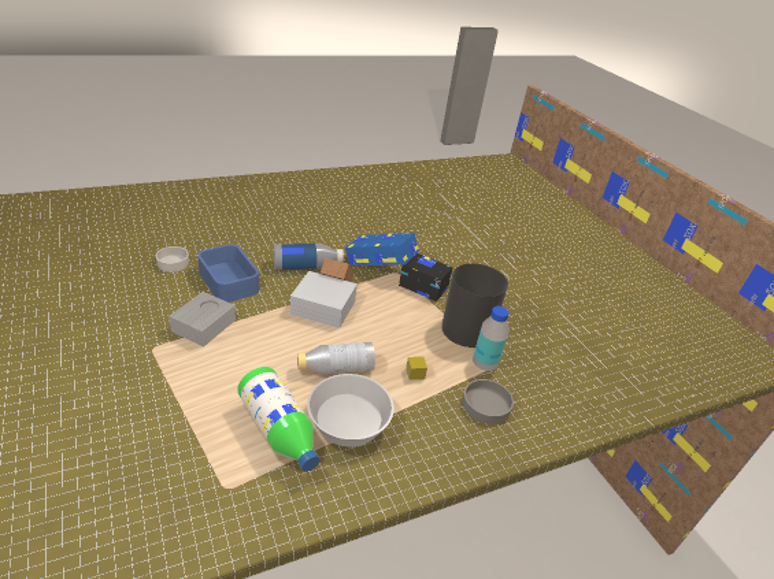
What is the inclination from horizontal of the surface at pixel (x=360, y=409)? 0°.
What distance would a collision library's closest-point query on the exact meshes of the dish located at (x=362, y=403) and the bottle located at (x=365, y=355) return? 0.028 m.
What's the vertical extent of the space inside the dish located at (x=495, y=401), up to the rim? 0.017 m.
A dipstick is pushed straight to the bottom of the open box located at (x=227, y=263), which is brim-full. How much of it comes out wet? 0.041 m.
